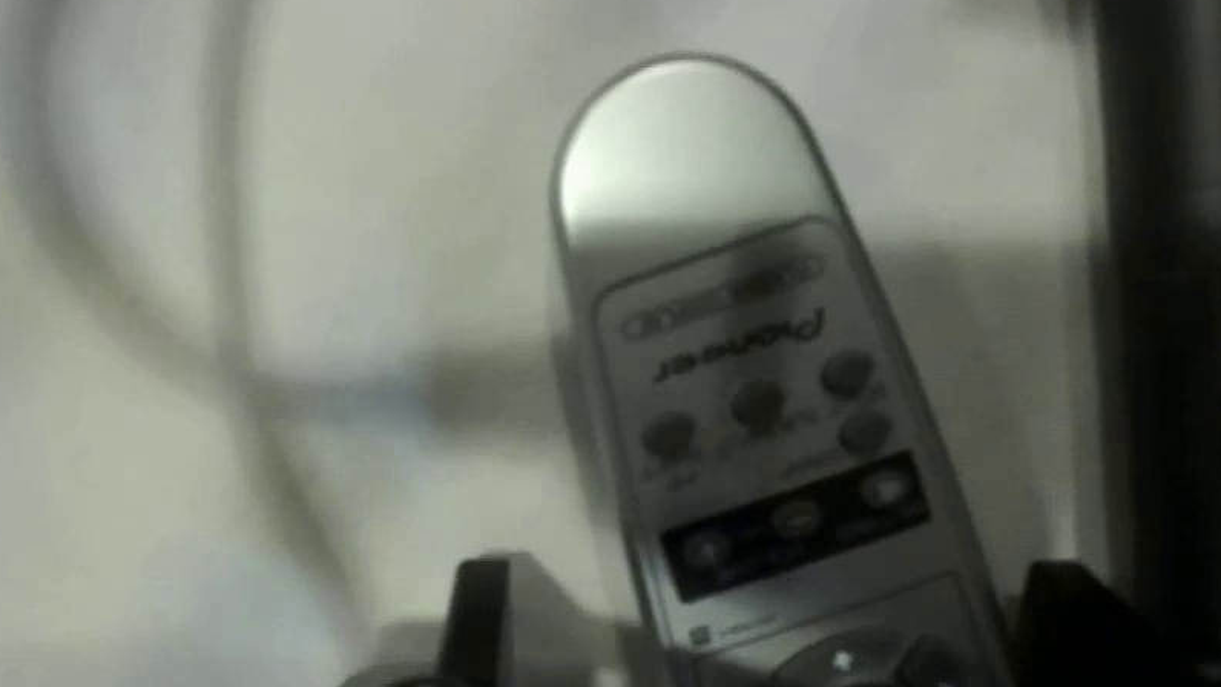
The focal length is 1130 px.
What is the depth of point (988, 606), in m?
0.154
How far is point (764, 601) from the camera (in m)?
0.153
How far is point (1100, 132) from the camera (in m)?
0.164
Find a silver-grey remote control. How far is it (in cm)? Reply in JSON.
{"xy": [818, 601], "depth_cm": 15.3}
